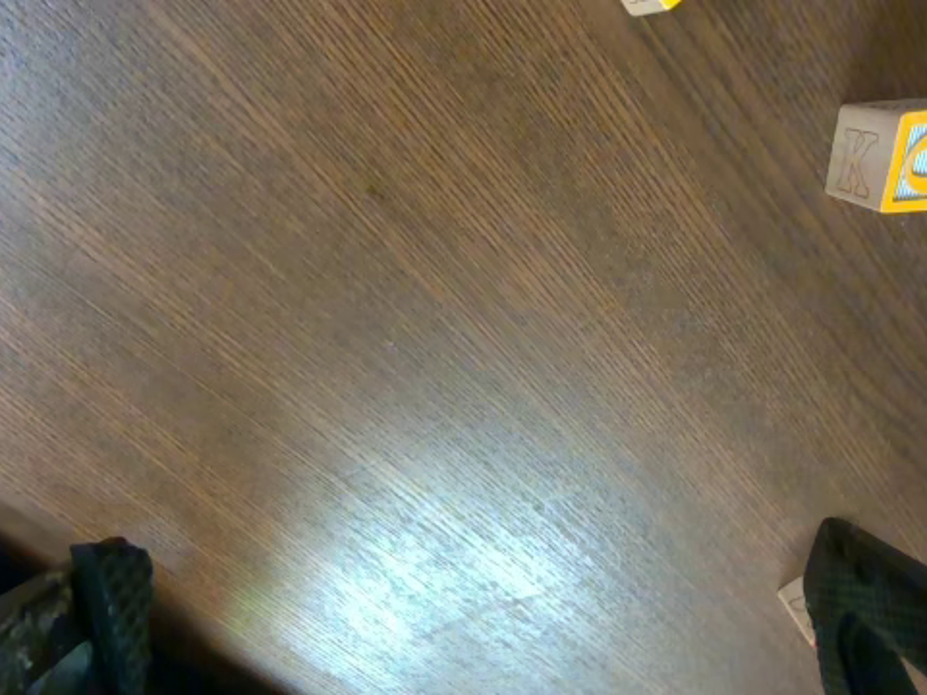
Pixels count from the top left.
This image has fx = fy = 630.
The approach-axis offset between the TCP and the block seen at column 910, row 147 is 12.4 centimetres.
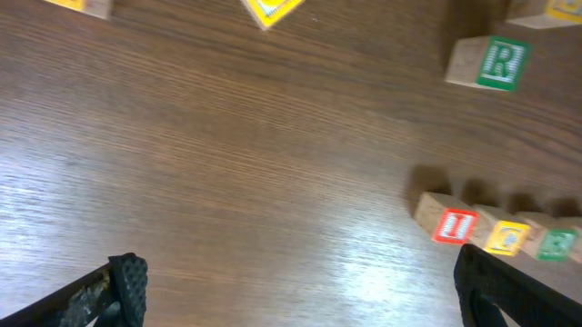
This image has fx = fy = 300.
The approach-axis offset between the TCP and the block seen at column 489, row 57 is 12.7 centimetres.
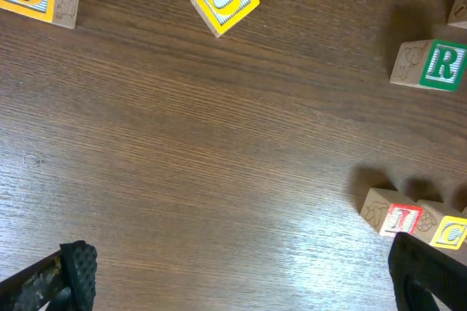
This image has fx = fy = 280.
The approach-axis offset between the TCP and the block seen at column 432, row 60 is 12.5 centimetres.
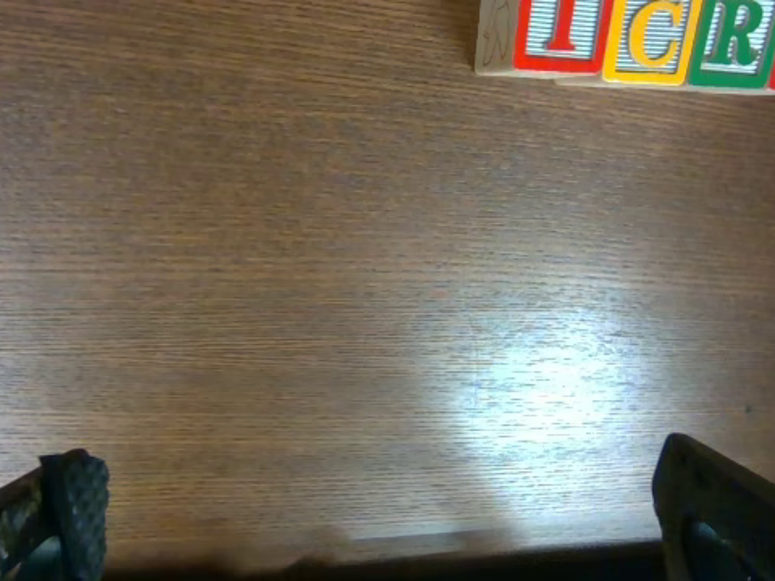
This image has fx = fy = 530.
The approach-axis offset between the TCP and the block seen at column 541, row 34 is 10.3 centimetres.
